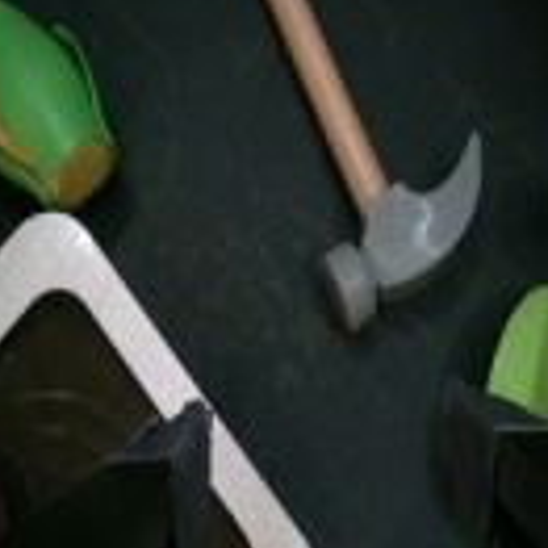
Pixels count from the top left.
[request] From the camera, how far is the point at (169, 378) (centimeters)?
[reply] Approx. 22.6 centimeters.
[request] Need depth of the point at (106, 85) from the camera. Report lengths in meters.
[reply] Approx. 0.284 meters.
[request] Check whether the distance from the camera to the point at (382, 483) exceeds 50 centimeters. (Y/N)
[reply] N.
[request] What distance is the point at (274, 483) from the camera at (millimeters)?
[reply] Approx. 246 millimeters.
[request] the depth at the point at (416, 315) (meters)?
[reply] Approx. 0.259 meters.
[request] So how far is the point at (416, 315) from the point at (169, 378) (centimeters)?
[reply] Approx. 9.9 centimeters.
